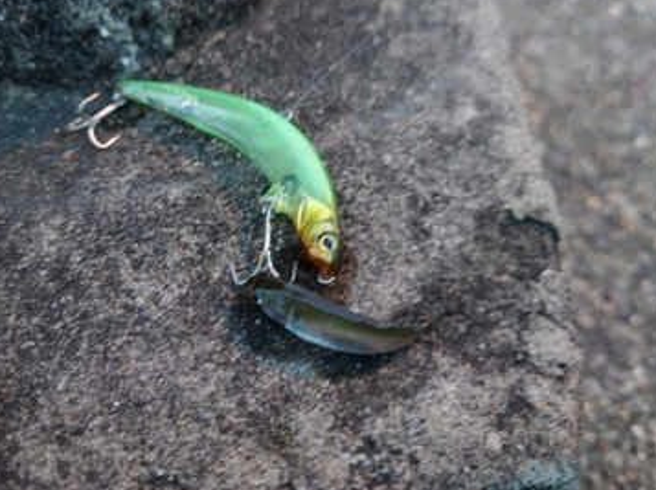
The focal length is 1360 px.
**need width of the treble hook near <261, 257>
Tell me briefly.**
0.8 in or so.

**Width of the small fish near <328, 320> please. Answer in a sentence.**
I'd say 0.5 in.

